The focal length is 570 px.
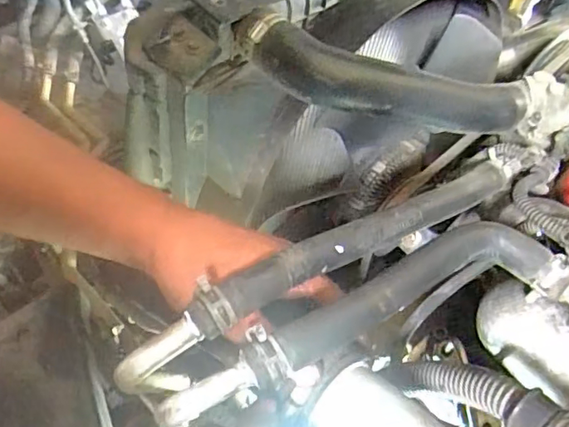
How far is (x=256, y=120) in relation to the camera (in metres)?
0.53

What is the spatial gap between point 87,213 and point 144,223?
0.04m

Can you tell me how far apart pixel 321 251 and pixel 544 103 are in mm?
288

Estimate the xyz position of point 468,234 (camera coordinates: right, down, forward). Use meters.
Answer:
(0.125, 0.014, 0.385)

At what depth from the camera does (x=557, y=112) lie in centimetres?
52.1

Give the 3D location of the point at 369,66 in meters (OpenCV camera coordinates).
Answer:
(0.073, -0.127, 0.487)

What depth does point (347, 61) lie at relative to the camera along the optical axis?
19.22 inches

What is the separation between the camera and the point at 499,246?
38.2cm

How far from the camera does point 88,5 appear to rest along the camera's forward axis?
1031 mm

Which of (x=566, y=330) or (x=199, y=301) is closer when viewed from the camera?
(x=199, y=301)

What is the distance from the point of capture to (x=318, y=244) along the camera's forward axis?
14.25 inches

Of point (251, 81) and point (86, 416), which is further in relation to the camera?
point (251, 81)

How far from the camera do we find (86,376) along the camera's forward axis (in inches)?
14.02

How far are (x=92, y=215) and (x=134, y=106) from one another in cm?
22.7

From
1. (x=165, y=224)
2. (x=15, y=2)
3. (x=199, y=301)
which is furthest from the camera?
(x=15, y=2)

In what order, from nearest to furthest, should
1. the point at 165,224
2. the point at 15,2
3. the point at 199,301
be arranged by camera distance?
the point at 199,301 → the point at 165,224 → the point at 15,2

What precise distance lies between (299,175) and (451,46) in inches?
10.51

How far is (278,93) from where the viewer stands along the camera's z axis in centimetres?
50.6

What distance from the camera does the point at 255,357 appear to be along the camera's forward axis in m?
0.31

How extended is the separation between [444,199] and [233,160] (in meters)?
0.22

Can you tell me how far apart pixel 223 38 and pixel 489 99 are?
0.24 metres

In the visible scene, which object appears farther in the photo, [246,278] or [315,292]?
[315,292]

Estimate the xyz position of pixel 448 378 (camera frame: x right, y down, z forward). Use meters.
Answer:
(0.110, 0.110, 0.380)
